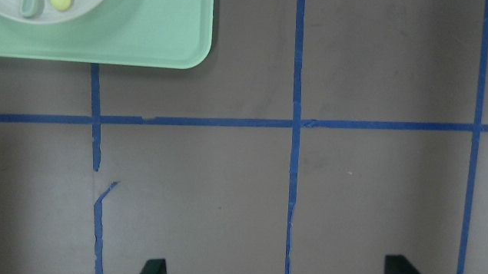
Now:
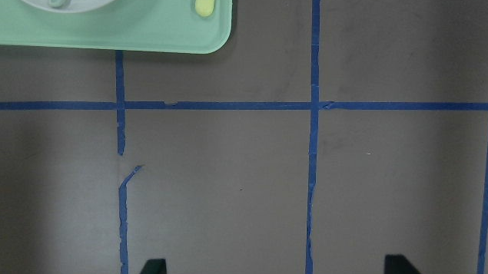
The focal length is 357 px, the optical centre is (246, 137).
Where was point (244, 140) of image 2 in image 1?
[224, 157]
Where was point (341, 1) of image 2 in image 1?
[326, 17]
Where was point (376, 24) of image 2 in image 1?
[361, 41]
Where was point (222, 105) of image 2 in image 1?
[202, 121]
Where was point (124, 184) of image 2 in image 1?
[100, 201]
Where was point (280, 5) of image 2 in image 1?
[263, 20]
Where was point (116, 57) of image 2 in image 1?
[92, 70]
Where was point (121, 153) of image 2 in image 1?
[96, 169]
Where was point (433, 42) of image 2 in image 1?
[418, 61]
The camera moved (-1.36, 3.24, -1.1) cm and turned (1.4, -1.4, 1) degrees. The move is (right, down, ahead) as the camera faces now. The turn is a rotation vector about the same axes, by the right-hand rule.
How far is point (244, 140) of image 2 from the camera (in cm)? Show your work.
In image 1: (224, 157)
Lens distortion: small
Without the rotation = (224, 157) rotated by (-1.4, 1.4, -1) degrees = (233, 166)
Disparity in y = 166 - 140 = 26 px
Pixels from centre = 166 - 137 = 29 px
Depth = (focal length * move down - pixels from centre * move ahead) / disparity = (357 * 3.24 - 29 * (-1.1)) / 26 = (1156.68 - (-31.9)) / 26 = 1188.58 / 26 = 45.7 cm
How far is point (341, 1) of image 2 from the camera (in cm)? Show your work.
In image 1: (326, 17)
Lens distortion: small
Without the rotation = (326, 17) rotated by (-1.4, 1.4, -1) degrees = (333, 25)
Disparity in y = 25 - 1 = 24 px
Pixels from centre = 25 - 137 = -112 px
Depth = (focal length * move down - pixels from centre * move ahead) / disparity = (357 * 3.24 - (-112) * (-1.1)) / 24 = (1156.68 - 123.2) / 24 = 1033.48 / 24 = 43.1 cm
